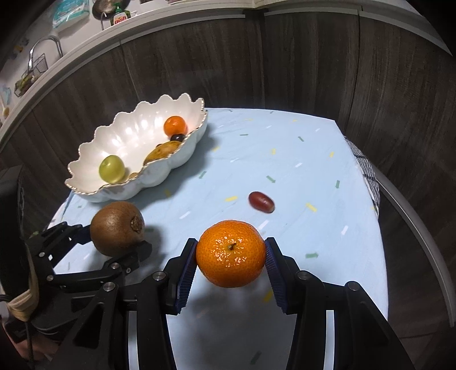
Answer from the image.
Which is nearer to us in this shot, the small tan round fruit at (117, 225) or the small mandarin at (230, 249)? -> the small mandarin
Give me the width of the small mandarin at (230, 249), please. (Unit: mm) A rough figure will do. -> 43 millimeters
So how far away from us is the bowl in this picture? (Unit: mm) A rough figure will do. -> 348 millimeters
